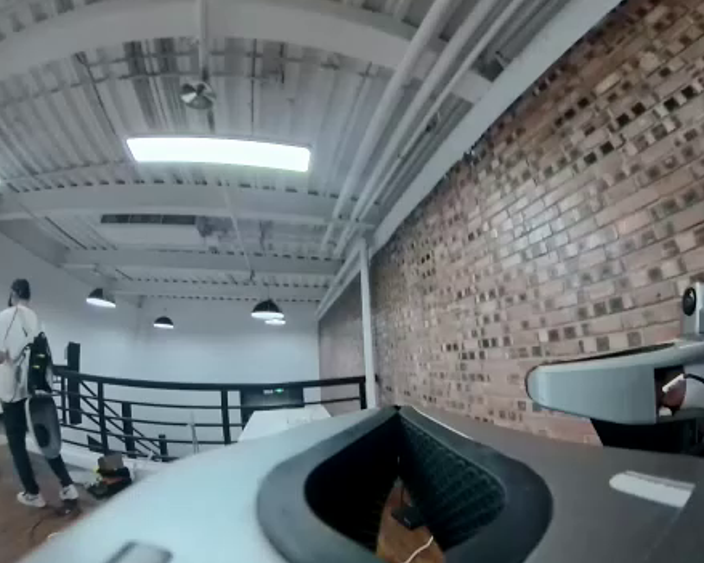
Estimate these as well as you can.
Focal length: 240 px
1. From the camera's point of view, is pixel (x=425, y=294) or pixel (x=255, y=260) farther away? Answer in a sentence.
Pixel (x=255, y=260) is the farther one.
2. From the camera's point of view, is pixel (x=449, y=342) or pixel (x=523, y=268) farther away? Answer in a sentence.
Pixel (x=449, y=342) is the farther one.
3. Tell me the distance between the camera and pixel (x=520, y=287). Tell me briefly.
About 36.5 in from the camera.
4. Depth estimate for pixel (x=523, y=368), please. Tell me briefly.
33.9 in.
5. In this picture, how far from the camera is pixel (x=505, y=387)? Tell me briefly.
Approximately 37.2 in.
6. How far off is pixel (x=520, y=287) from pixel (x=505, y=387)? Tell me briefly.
Roughly 19.3 in.
